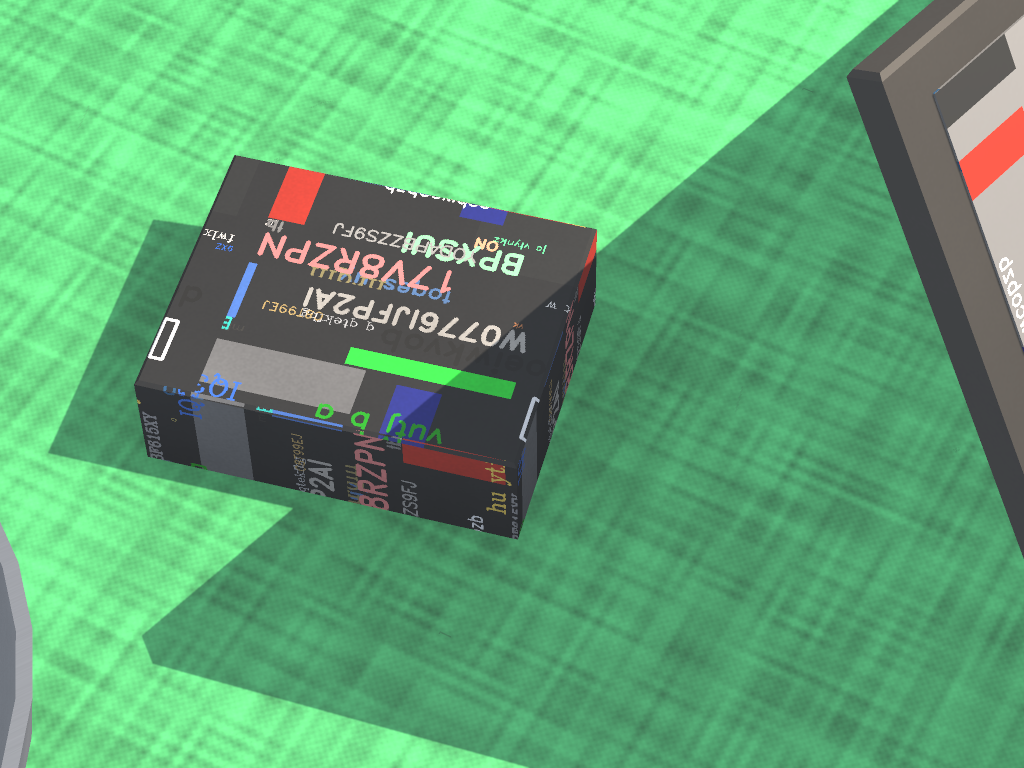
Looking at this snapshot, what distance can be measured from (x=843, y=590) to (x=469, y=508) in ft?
0.262

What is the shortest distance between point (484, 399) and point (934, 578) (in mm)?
101

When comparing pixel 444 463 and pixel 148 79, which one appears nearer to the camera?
pixel 444 463

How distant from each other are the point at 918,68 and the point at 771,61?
0.769ft

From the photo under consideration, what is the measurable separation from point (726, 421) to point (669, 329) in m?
0.028

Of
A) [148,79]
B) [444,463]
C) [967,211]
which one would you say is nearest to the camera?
[967,211]

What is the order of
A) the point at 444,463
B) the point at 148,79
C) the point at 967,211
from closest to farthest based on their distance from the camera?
the point at 967,211
the point at 444,463
the point at 148,79

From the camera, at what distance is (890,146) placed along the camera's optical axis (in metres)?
0.479

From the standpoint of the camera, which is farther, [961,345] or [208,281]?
[208,281]

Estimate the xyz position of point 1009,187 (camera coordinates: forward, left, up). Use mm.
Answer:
(493, -83, 33)

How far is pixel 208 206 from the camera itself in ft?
2.240

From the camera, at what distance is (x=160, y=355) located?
62.2 cm

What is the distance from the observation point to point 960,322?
19.52 inches

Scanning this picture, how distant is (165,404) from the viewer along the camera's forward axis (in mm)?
622

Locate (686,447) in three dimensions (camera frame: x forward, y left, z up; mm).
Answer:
(641, -38, -14)

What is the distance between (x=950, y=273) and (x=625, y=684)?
0.490 feet

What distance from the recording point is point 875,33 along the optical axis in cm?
71.3

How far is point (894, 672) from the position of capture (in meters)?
0.607

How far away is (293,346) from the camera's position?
62.3 centimetres

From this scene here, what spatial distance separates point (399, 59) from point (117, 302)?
0.096 m

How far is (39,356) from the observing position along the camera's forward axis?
0.657 meters

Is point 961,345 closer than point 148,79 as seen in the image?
Yes

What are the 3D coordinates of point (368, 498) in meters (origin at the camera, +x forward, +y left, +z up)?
(0.629, 0.030, -0.024)
